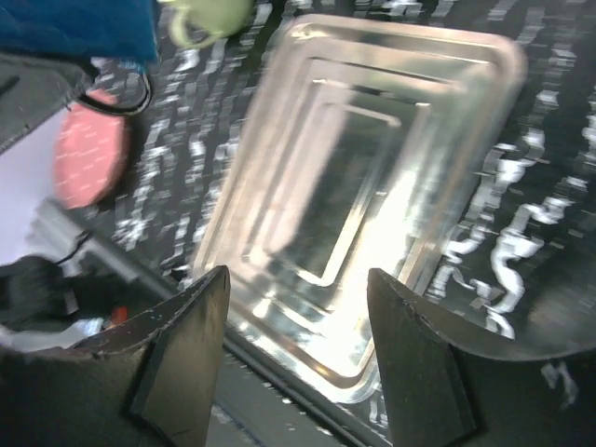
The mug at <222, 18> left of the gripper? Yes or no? yes
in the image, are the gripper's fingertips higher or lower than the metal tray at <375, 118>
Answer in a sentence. In the image, the gripper's fingertips appear lower than the metal tray at <375, 118>.
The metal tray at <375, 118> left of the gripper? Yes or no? no
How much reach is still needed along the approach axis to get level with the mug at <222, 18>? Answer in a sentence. Moving straight along its axis, the tool tip reaches the level of the mug at <222, 18> after 39.7 cm.
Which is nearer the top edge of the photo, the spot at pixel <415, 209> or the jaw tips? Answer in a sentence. The spot at pixel <415, 209> is nearer the top of the photo than the jaw tips.
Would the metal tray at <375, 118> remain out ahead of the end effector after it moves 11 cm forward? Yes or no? yes
